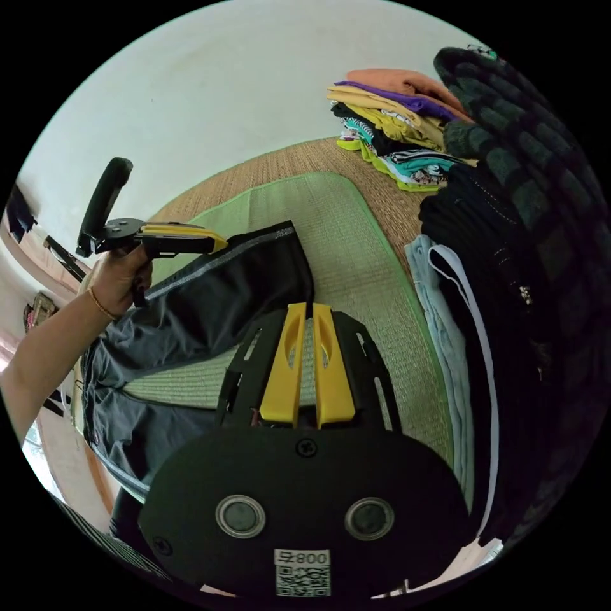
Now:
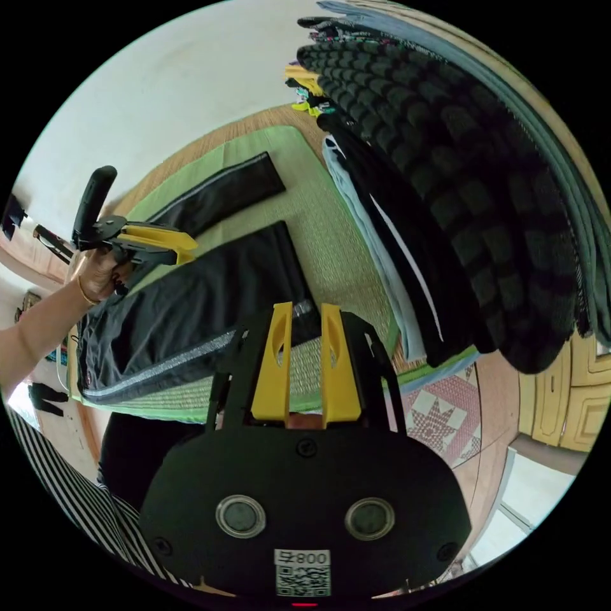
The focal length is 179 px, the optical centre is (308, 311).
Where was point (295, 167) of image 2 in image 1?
[368, 266]
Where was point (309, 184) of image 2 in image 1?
[395, 313]
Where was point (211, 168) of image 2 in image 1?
[234, 229]
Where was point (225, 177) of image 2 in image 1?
[255, 260]
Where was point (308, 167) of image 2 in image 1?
[389, 270]
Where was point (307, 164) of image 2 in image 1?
[386, 262]
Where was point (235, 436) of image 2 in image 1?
on the gripper
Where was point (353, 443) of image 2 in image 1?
on the gripper
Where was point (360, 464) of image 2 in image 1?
on the gripper
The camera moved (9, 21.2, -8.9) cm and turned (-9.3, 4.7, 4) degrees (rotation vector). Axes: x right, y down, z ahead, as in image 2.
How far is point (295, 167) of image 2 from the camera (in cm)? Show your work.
Match in image 1: (368, 266)
Lens distortion: too large to triangulate
Depth by eye ≈ 32.6 cm
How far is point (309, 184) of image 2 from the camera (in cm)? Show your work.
Match in image 1: (395, 313)
Lens distortion: too large to triangulate
Depth by eye ≈ 30.5 cm
